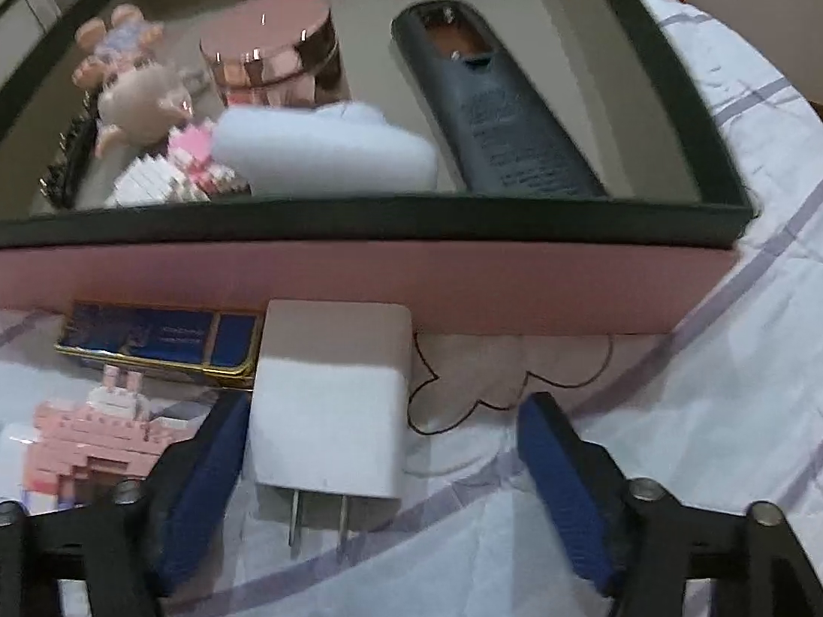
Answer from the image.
Starting at the white block model and applying the offset to the white plug charger twice, on which side of the white plug charger do you land, right or left? Answer: Right.
If the white block model slid steadily leftward across the picture while the white plug charger stayed put, would their side-to-side gap shrink at first? Answer: No.
If you swept your eyes down from the top edge of the picture, which of the dark handset or the white plug charger would you come to first? Answer: The dark handset.
